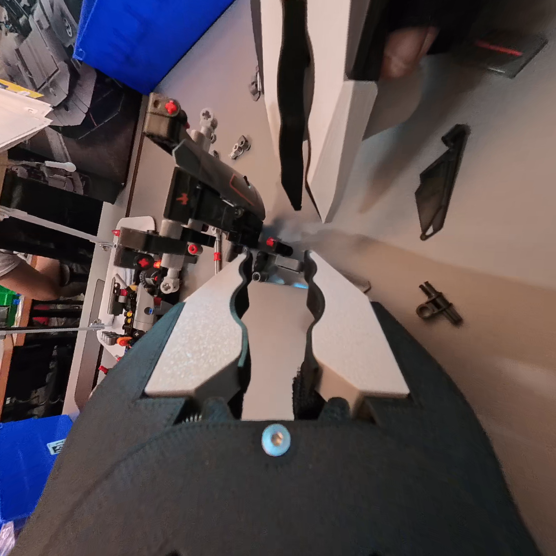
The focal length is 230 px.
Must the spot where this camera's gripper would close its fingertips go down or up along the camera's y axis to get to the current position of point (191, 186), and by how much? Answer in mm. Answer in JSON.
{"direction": "up", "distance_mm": 29}

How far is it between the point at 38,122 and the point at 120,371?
1.137 feet

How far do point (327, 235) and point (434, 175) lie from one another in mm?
68

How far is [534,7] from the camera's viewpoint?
11.2cm

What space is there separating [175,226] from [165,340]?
6.4cm

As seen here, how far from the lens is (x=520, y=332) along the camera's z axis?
10.2 centimetres

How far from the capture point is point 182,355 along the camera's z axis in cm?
7.2

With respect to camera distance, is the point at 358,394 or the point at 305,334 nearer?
the point at 358,394

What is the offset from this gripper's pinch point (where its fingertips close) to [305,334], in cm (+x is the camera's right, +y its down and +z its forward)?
(1.9, 5.6, 1.7)

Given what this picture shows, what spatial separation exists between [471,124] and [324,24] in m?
0.09

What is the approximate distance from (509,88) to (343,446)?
0.575ft

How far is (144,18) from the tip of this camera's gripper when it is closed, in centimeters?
39.4

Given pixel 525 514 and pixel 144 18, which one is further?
pixel 144 18

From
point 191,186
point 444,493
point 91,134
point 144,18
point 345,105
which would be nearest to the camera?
point 444,493

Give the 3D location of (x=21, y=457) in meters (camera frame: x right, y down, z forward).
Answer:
(-0.385, 0.269, 0.350)

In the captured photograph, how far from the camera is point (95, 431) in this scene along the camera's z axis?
54mm

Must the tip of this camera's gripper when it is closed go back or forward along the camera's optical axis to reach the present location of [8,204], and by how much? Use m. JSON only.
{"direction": "forward", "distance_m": 0.514}

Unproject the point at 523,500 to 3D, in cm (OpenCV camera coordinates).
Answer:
(10.0, 9.1, 9.5)

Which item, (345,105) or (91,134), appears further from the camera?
(91,134)

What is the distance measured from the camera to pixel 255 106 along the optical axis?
234 millimetres

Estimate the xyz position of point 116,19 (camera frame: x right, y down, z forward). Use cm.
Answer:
(-21.0, -33.6, 30.3)

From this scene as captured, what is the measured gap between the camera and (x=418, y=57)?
87mm

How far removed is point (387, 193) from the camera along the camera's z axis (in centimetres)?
14.5

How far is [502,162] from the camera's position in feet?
0.37

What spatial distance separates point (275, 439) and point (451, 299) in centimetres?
11.4

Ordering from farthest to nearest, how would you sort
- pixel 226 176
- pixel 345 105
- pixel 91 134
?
pixel 91 134
pixel 226 176
pixel 345 105

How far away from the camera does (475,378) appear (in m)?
0.11
